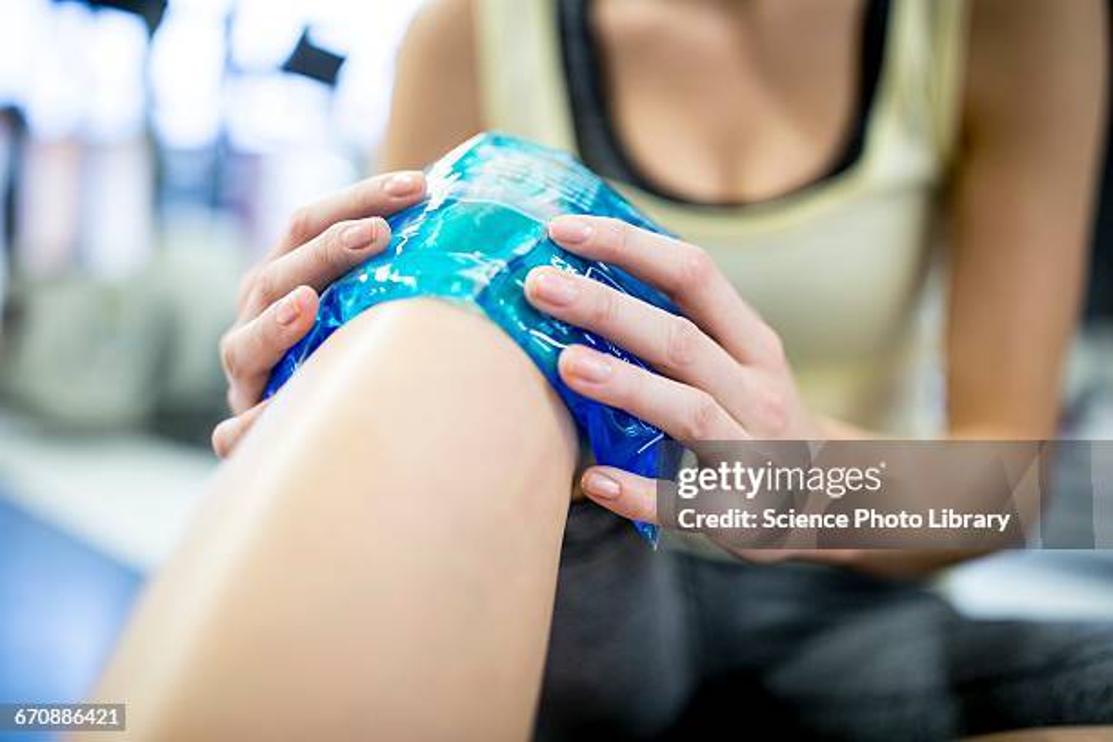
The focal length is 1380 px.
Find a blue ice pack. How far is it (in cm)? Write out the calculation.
Position in the image: (495, 268)
Edges: (411, 206), (662, 435)
Size in the image = sqrt((662 - 411)^2 + (435 - 206)^2) = 340 px
Real size: about 14.0 cm
Depth = focal length * real size / size in the image = 1380 * 14.0 / 340 = 56.8 cm
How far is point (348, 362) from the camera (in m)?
0.537
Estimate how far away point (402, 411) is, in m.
0.522
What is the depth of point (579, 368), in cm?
55.2
